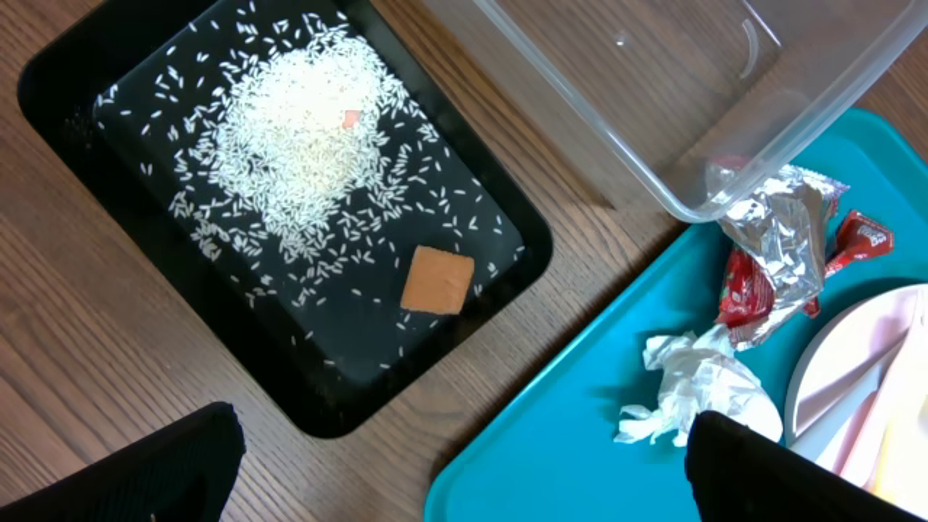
**Need to align with the black tray seen at column 113, row 38: what's my horizontal and vertical correction? Report lengths in centimetres. Roughly is fine. Count left and down as positive.**
[20, -7]

**The orange food cube seen at column 442, row 268: left or right of the hand?**
left

**Would moving the gripper 40 centimetres in its pointing direction leave it still before the orange food cube seen at column 442, row 268? (Y/N)**
N.

